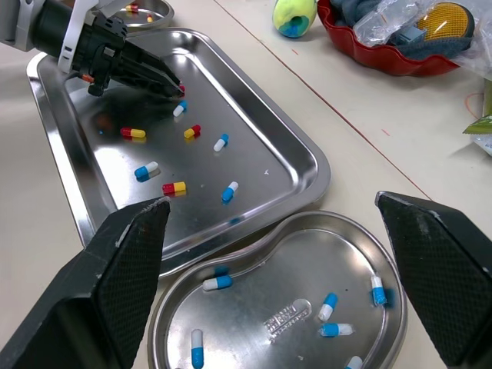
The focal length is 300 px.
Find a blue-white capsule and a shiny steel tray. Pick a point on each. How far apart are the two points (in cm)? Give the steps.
Blue-white capsule: pixel (330, 301), depth ~ 21.1 cm
Shiny steel tray: pixel (279, 168), depth ~ 28.7 cm
Gap across the image ~ 10.2 cm
Depth gap = 28.7 - 21.1 = 7.6 cm
Total distance = sqrt(gap across the image**2 + depth gap**2) = sqrt(10.2**2 + 7.6**2) = 12.7 cm
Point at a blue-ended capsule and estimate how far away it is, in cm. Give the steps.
Location: (152, 165)
Edges: (135, 175), (157, 164)
Apparent size = sqrt((157 - 135)**2 + (175 - 164)**2) = 25 px
True size ~ 2.1 cm
Distance from the camera = focal length * true size / apparent size = 300 * 2.1 / 25 = 25.2 cm
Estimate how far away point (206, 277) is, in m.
0.207
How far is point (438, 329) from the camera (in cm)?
7.2
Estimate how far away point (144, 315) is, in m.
0.077
